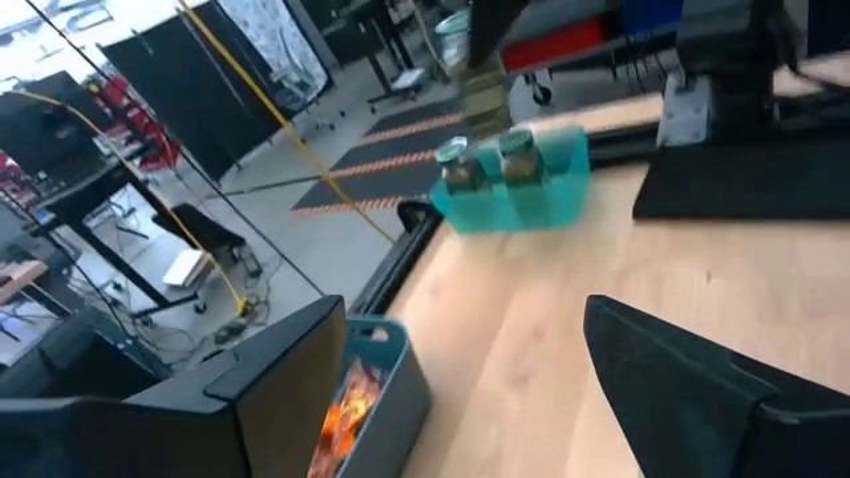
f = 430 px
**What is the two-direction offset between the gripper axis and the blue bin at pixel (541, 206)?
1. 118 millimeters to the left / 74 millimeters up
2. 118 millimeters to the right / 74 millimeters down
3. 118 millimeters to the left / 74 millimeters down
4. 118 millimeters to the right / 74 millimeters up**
2

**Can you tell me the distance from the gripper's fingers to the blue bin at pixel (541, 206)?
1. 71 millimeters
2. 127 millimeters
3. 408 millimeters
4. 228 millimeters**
3

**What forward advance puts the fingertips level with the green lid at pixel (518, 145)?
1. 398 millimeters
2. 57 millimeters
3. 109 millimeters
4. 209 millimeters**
1

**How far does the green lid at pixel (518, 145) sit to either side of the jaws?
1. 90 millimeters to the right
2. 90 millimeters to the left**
1

